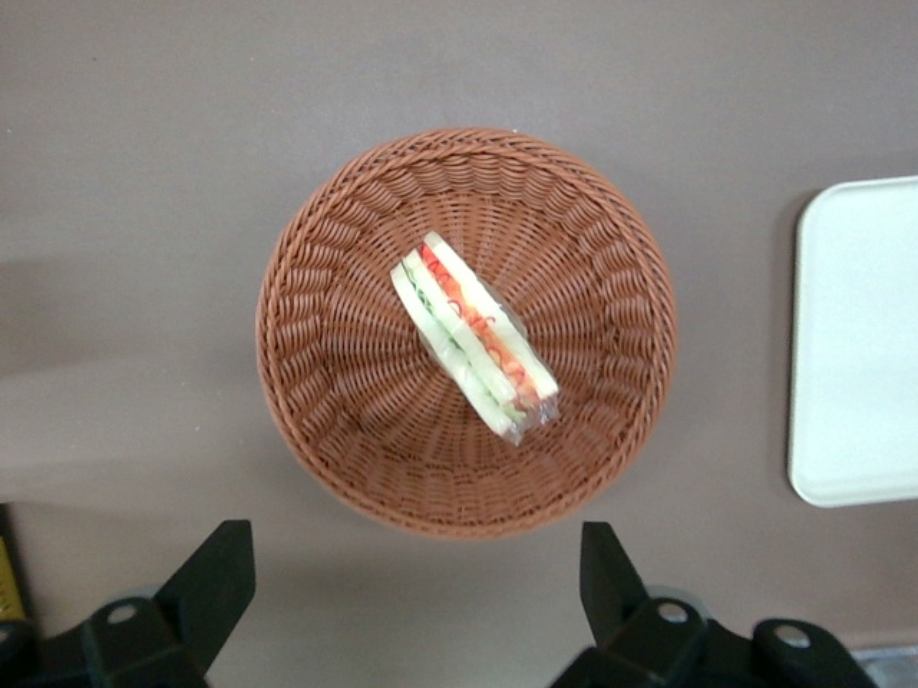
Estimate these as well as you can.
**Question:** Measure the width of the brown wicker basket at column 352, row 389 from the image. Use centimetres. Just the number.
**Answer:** 28.9

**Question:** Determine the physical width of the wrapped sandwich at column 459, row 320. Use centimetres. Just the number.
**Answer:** 5.4

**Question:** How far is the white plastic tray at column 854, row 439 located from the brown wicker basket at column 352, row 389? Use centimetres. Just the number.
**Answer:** 42.1

